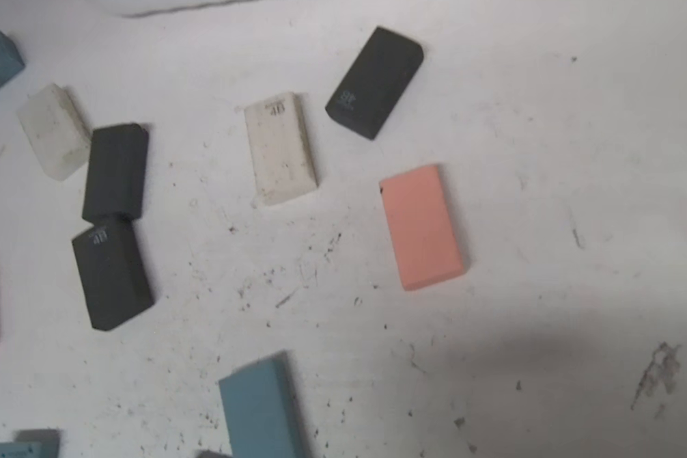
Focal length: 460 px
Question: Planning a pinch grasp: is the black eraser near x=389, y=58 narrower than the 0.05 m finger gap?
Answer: Yep

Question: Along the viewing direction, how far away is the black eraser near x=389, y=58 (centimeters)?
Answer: I'd estimate 20.6 cm.

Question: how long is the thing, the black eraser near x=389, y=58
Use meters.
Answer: I'd guess 0.047 m.

